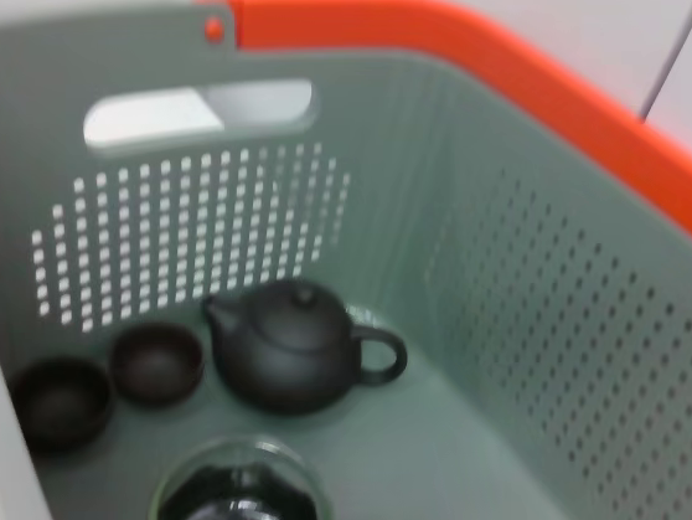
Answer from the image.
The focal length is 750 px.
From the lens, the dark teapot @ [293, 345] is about 0.369 m away.
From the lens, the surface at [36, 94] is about 0.282 m away.
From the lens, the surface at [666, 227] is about 0.300 m away.
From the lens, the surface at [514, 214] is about 0.358 m away.
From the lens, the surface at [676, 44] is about 0.312 m away.
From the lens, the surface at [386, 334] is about 0.412 m away.
